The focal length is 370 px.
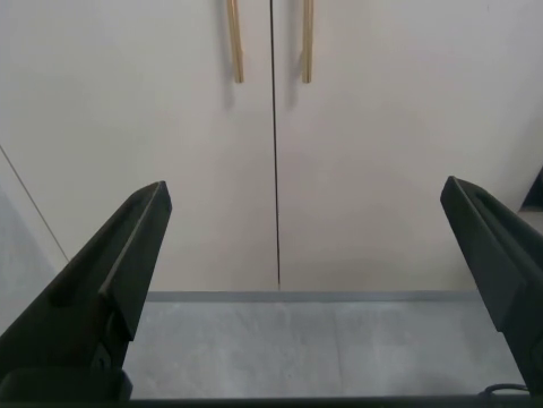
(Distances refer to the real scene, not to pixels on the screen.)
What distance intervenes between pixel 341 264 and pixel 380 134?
26.8 cm

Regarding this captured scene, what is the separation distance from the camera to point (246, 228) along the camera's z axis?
59.3 centimetres

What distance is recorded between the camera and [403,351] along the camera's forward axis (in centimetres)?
71.2

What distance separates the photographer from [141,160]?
1.669 ft

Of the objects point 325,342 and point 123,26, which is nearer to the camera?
point 123,26

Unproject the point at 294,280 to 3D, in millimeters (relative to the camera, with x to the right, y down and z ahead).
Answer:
(42, 142, 683)

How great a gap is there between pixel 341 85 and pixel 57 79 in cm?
33.6

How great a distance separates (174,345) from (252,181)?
406mm

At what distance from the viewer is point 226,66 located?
42.5cm

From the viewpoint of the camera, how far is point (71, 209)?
22.37 inches

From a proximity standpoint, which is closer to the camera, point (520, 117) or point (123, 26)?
point (123, 26)

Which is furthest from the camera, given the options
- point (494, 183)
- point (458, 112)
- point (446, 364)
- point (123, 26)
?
point (446, 364)

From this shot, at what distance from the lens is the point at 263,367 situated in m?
0.698

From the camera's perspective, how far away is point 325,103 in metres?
0.455

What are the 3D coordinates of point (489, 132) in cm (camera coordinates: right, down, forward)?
(29.1, -9.6, 48.4)

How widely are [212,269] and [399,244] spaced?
1.091ft

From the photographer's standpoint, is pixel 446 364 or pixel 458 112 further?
pixel 446 364

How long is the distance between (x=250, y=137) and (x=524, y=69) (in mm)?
341

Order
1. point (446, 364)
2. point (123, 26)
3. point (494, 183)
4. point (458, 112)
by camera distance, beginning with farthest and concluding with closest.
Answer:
point (446, 364) → point (494, 183) → point (458, 112) → point (123, 26)

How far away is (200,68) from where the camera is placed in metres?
0.427

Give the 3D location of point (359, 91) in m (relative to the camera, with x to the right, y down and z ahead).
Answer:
(0.106, -0.136, 0.444)

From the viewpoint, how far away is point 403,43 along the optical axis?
1.338 feet

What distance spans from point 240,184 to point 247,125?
97 millimetres
